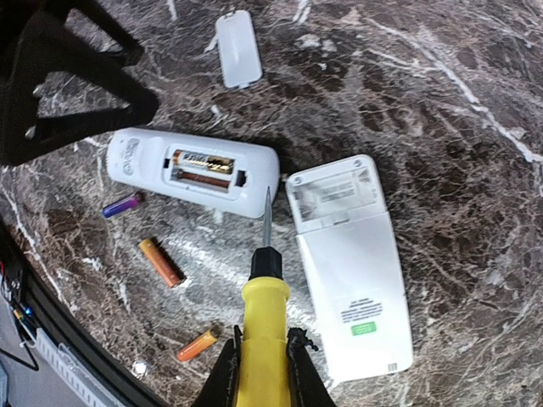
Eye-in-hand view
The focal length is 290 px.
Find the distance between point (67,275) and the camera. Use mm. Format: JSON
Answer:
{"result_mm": 260}
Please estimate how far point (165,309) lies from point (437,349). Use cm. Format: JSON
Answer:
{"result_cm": 20.7}
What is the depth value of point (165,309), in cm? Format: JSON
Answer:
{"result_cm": 21.7}
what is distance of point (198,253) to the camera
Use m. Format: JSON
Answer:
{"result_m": 0.206}
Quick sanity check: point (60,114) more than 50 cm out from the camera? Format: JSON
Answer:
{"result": false}
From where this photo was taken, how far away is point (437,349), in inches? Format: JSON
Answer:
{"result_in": 6.1}
